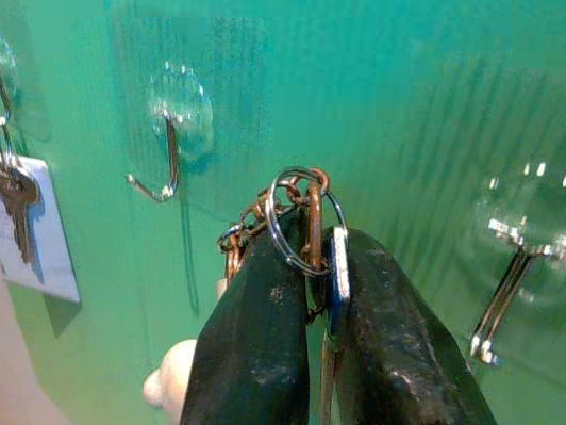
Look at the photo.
Operator: Which one is more in the foreground, the point at x=338, y=293 or the point at x=209, y=203?
Robot: Pretty sure it's the point at x=338, y=293.
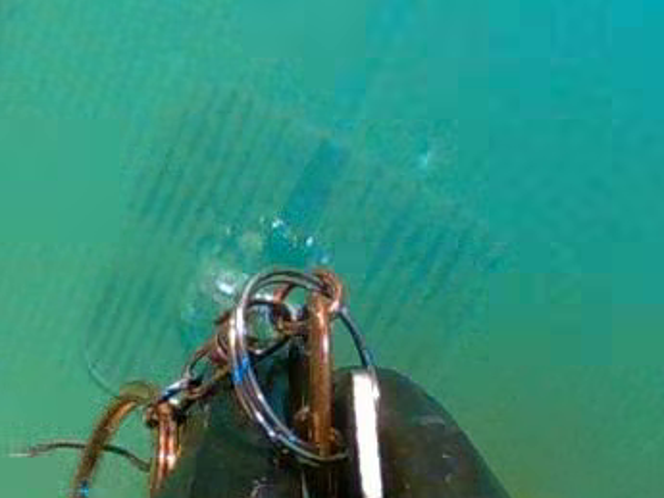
Operator: Which one is more in the foreground, the point at x=224, y=452 or the point at x=270, y=68?
Robot: Pretty sure it's the point at x=224, y=452.
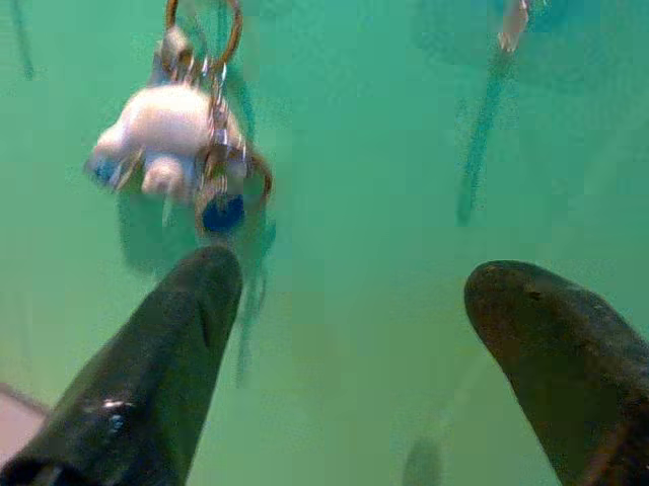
Operator: Which one is more in the foreground, the point at x=275, y=81 or the point at x=226, y=225?
Robot: Pretty sure it's the point at x=275, y=81.
